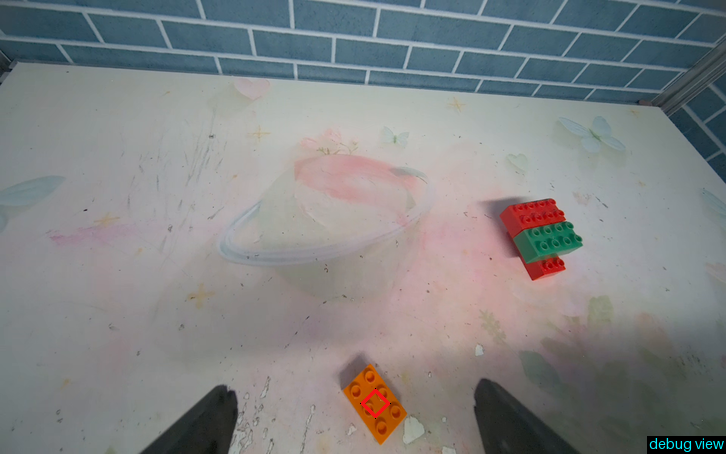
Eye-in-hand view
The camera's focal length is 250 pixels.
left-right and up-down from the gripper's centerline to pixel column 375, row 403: 17 mm right; 118 mm down
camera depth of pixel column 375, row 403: 211 mm
